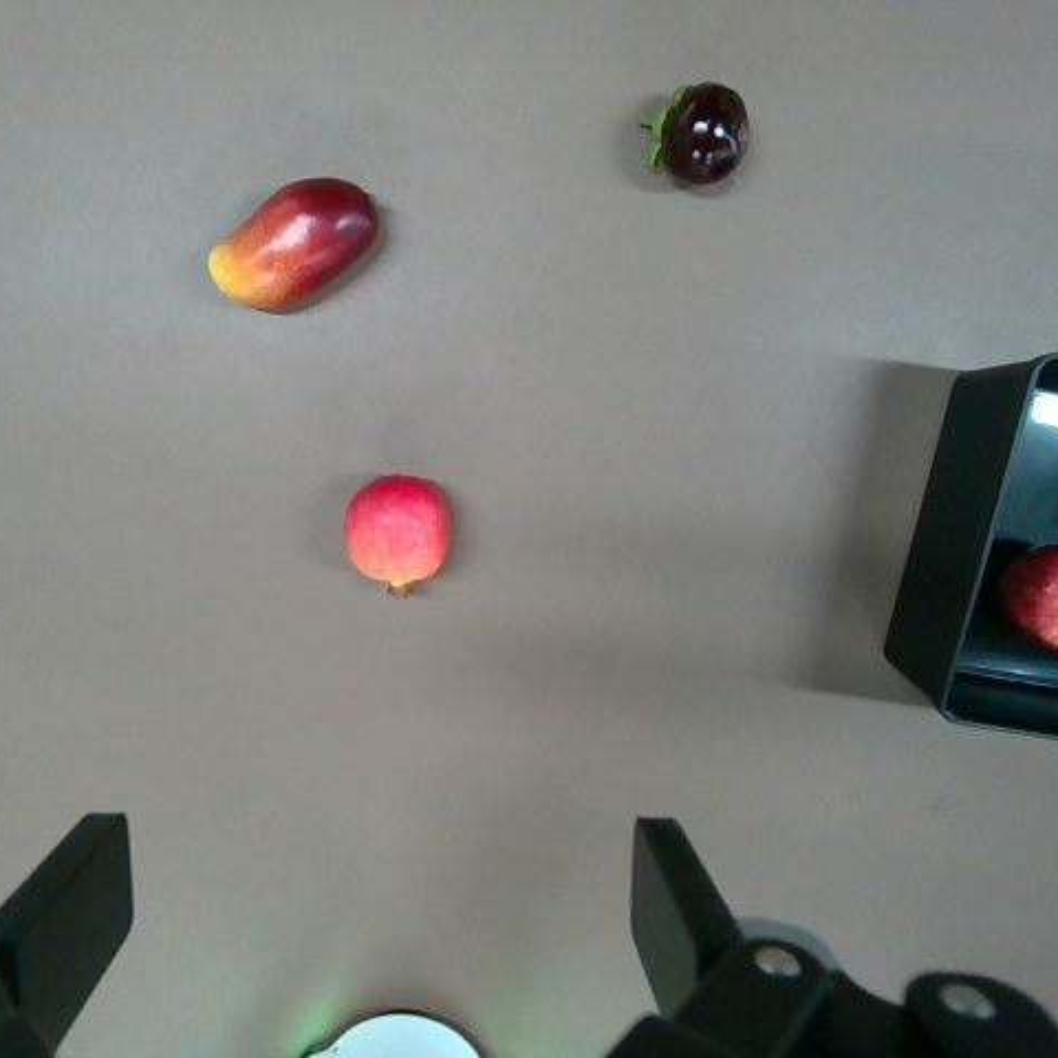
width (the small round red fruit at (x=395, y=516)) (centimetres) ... 7.9
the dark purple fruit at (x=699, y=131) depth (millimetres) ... 546
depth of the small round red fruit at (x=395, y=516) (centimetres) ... 58.7
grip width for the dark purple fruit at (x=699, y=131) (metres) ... 0.058
